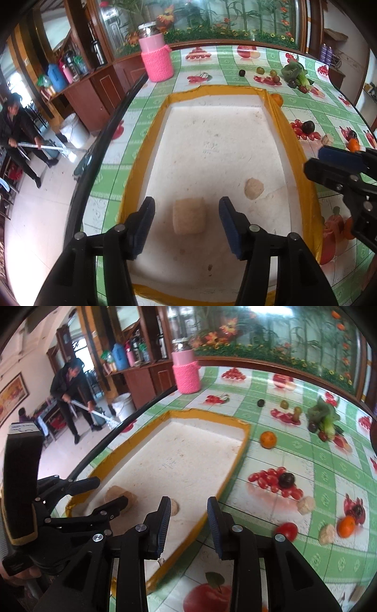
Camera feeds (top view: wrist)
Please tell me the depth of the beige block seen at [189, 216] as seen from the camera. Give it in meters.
It's 0.124 m away.
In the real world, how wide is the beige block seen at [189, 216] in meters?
My estimate is 0.031 m.
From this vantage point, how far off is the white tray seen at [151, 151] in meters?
Approximately 0.195 m.
